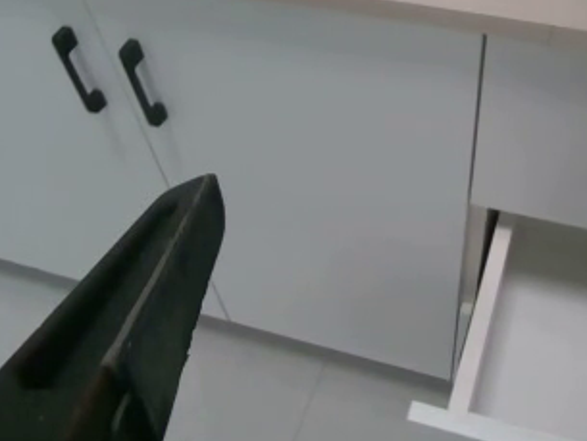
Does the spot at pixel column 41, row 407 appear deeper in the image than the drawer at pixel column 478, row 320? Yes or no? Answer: no
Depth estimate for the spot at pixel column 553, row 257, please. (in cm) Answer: It's roughly 78.8 centimetres from the lens.
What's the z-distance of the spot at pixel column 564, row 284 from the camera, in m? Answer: It's roughly 0.762 metres from the lens.
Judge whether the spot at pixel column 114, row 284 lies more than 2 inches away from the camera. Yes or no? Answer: yes
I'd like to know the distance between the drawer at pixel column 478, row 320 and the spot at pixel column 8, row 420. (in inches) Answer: The distance is about 22.4 inches.
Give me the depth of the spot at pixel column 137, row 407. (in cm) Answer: Roughly 9.2 centimetres.
